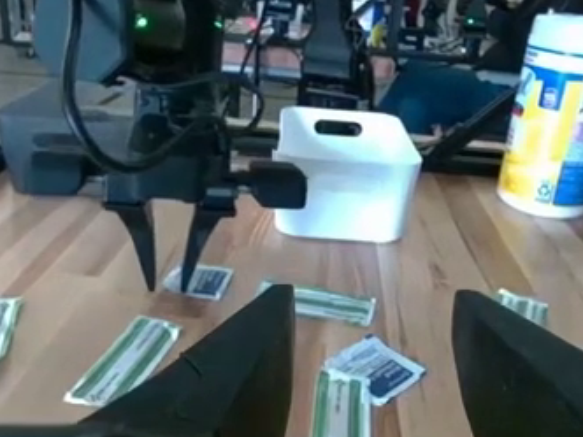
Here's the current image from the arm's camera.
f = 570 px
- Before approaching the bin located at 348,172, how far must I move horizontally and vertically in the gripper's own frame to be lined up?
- 0.1 cm right / 8.0 cm down
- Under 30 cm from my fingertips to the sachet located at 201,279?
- no
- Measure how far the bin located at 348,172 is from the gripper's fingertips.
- approximately 40.7 cm
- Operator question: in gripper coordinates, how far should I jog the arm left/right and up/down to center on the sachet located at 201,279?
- 11.8 cm left / 14.6 cm down
